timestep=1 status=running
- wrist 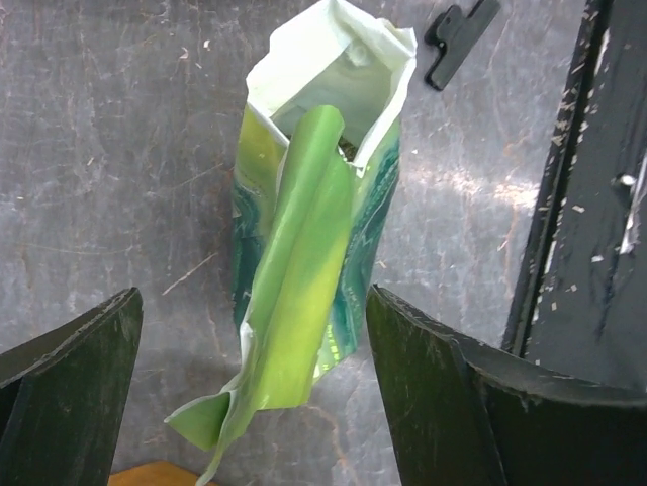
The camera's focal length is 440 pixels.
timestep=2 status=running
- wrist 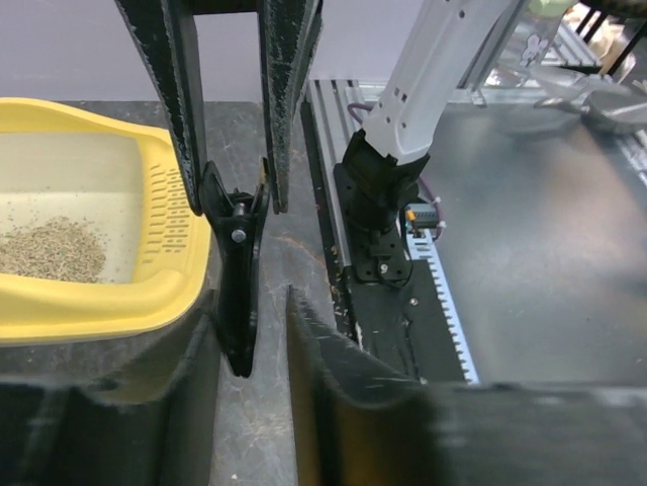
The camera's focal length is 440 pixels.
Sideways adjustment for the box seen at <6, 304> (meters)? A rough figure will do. 0.22 m to the left
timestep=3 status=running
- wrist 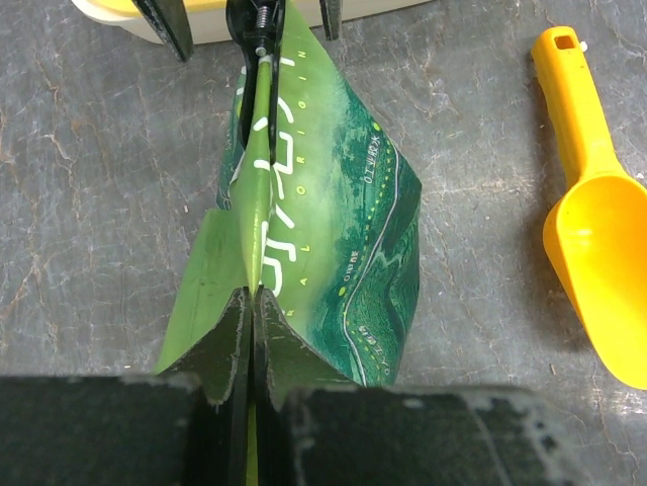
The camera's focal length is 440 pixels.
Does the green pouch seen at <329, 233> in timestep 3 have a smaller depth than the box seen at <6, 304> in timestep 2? yes
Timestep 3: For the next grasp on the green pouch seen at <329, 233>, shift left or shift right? right
